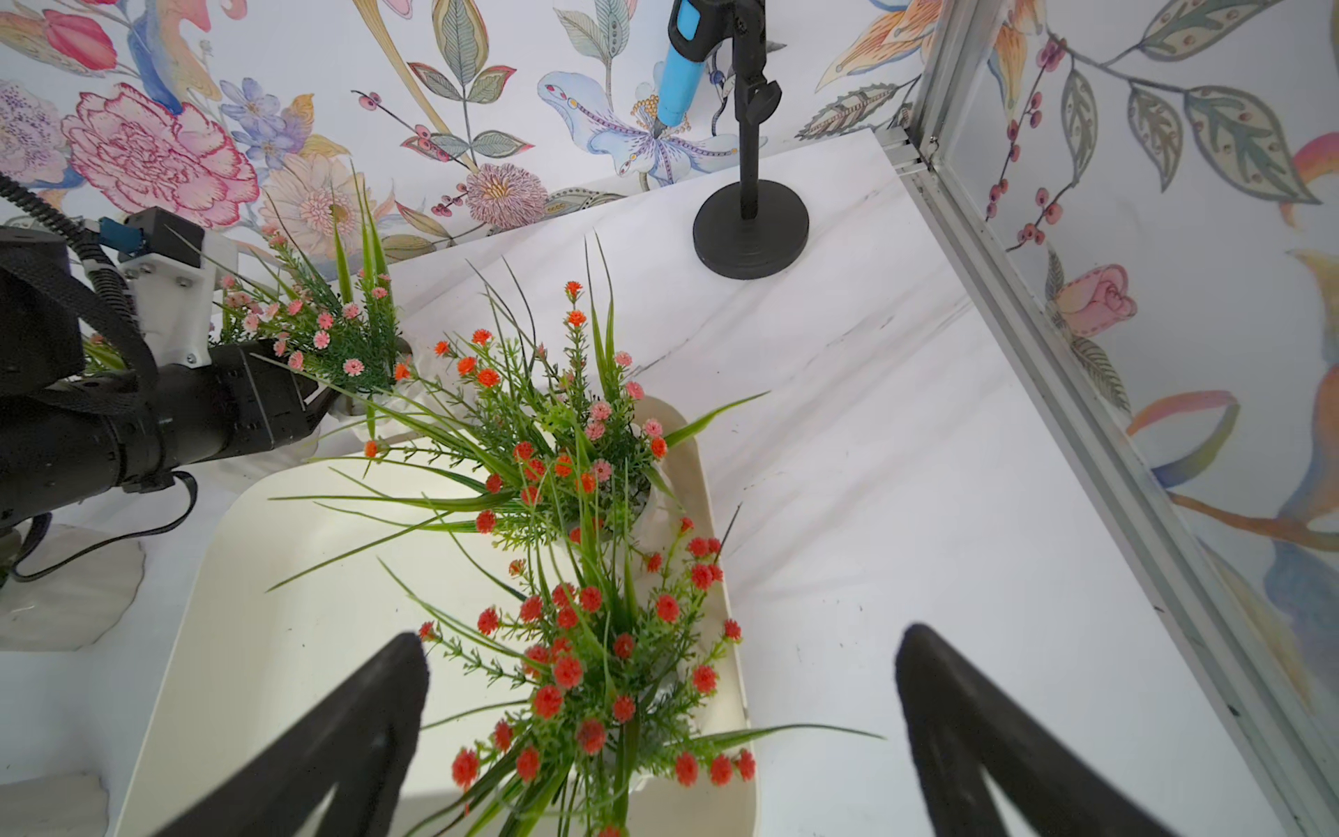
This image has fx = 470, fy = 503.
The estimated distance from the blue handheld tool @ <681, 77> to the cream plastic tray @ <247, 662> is 0.532 meters.
